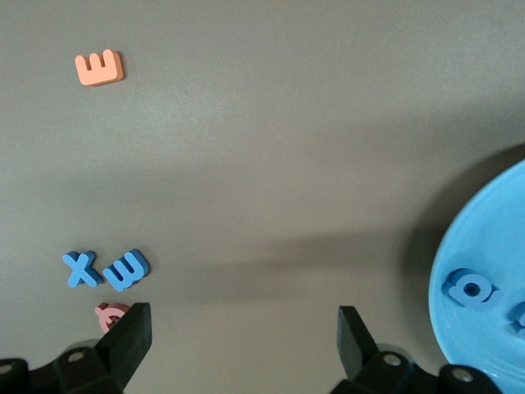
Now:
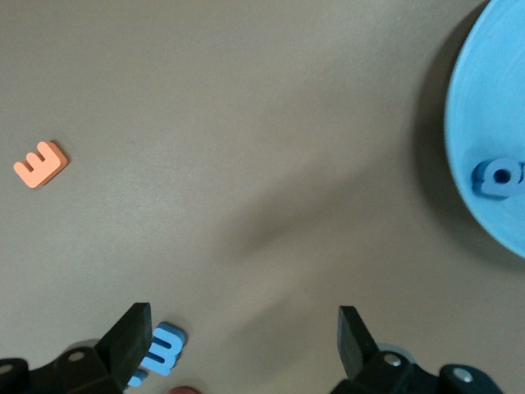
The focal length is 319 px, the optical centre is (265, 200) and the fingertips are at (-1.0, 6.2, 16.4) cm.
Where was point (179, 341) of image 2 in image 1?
[141, 271]
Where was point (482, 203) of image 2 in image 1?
[444, 300]
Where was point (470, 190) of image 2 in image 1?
[440, 285]
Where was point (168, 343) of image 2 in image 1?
[132, 268]
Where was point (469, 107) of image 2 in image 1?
[482, 219]
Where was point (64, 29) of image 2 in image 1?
out of view
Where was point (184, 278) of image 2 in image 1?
[171, 225]
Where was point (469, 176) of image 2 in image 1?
[446, 274]
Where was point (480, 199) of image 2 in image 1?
[443, 297]
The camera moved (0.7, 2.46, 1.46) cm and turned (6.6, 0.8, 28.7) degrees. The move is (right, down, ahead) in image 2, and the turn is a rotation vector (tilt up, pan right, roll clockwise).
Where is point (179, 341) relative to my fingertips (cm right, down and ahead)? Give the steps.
In image 1: (141, 271)
Lens distortion: small
Corrected for the turn = (141, 271) rotated by (-6.6, -0.8, -28.7) degrees = (192, 365)
Shift in y = 365 - 341 = 24 px
Pixels from centre = 365 - 200 = 165 px
Depth = (focal length · move down - pixels from centre · move ahead) / shift = (319 · 2.46 - 165 · 1.46) / 24 = (784.74 - 240.9) / 24 = 543.84 / 24 = 22.7 cm
Right of the camera = (x - centre x) · depth / focal length = (179 - 265) · 22.7 / 319 = -6.1 cm
Down from the camera = (y - centre y) · depth / focal length = (341 - 200) · 22.7 / 319 = 10.0 cm
From the fingertips = (right, down, depth) - fingertips = (-6.1, 10.0, 22.7) - (-1.0, 6.2, 16.4) = (-5.1, 3.8, 6.3) cm
Between the fingers? no
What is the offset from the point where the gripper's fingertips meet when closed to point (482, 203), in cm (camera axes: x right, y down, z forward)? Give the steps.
In image 1: (444, 300)
Lens distortion: small
Corrected for the turn = (444, 300) rotated by (-6.6, -0.8, -28.7) degrees = (478, 238)
Shift in y = 238 - 203 = 35 px
Pixels from centre = 238 - 200 = 38 px
Depth = (focal length · move down - pixels from centre · move ahead) / shift = (319 · 2.46 - 38 · 1.46) / 35 = (784.74 - 55.48) / 35 = 729.26 / 35 = 20.8 cm
Right of the camera ≈ 14.3 cm
Down from the camera ≈ 0.2 cm
From the fingertips = (right, down, depth) - fingertips = (14.3, 0.2, 20.8) - (-1.0, 6.2, 16.4) = (15.3, -6.0, 4.4) cm
Between the fingers? no
